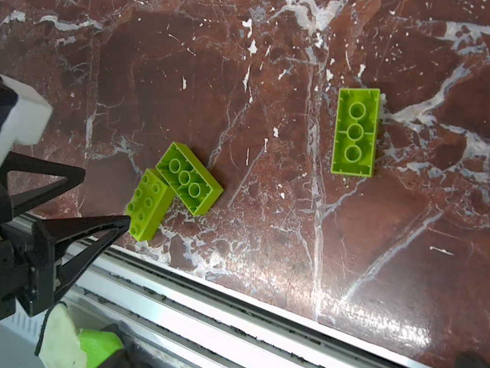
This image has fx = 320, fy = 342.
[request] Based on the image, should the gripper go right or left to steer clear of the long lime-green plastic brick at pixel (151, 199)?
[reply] right
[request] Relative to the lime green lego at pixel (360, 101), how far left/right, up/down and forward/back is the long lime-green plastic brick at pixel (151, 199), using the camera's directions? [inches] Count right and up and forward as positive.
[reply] [-7.7, -3.1, 2.5]
